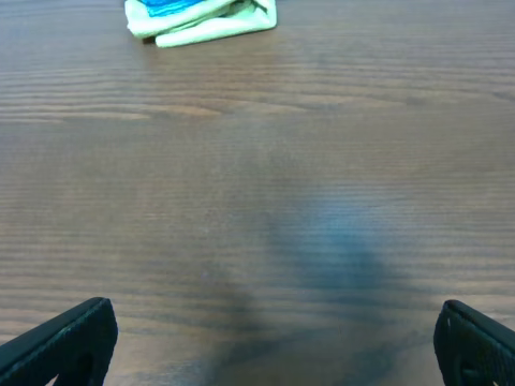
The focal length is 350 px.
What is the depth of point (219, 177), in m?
0.26
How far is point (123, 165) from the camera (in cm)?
27.2
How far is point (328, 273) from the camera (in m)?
0.22
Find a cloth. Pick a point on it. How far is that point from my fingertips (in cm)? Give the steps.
Where the fingertips would meet: at (268, 316), depth ≈ 9.5 cm
Cloth: at (185, 21), depth ≈ 34.9 cm
Ahead = object depth - fingertip depth = 34.9 - 9.5 = 25.4 cm
Right of the fingertips ≈ -8.6 cm
Down from the fingertips ≈ -20.7 cm
Distance = √(ahead² + right² + down²) = √(25.4² + (-8.6)² + (-20.7)²) = 33.9 cm
